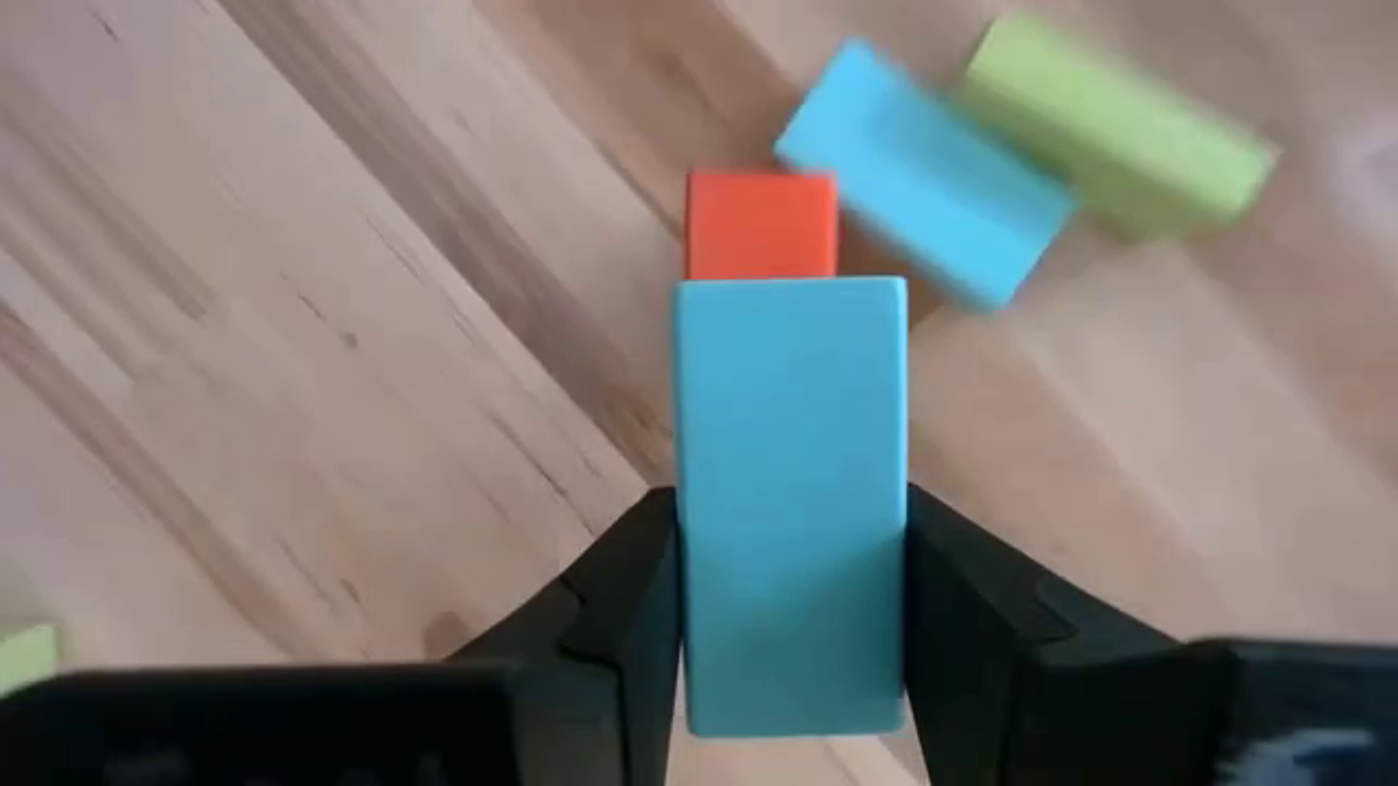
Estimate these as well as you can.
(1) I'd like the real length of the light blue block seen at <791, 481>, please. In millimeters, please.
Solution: 59
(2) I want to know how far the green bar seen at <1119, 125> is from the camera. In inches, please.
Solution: 5.5
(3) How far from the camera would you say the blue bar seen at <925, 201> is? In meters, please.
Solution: 0.156
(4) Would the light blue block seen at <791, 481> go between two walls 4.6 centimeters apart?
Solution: Yes.
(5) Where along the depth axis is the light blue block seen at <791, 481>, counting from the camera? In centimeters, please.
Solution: 9.1
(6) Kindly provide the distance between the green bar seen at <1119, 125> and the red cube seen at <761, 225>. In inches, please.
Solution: 3.6
